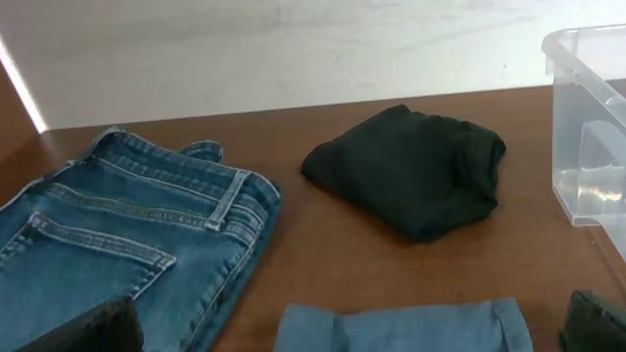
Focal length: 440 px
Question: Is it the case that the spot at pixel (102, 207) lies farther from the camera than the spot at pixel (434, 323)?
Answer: Yes.

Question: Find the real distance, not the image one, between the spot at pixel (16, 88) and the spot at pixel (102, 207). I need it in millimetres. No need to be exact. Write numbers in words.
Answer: Four hundred thirty-three millimetres.

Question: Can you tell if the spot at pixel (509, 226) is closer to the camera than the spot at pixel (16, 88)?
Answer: Yes.

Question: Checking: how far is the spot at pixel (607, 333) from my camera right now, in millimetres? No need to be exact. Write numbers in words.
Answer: Seventy-five millimetres.

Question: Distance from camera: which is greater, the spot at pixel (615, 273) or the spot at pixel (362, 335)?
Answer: The spot at pixel (615, 273).

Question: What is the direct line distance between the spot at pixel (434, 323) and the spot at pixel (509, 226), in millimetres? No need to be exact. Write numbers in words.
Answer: One hundred fifty-five millimetres.

